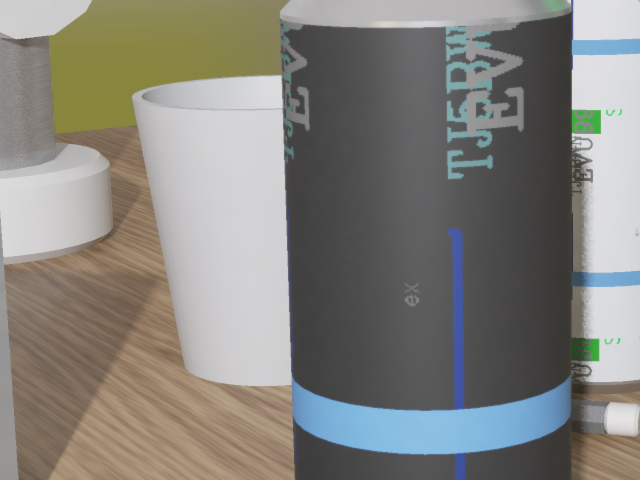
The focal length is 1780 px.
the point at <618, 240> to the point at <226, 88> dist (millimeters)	148
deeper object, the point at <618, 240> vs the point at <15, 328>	point at <15, 328>
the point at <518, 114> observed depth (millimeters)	306
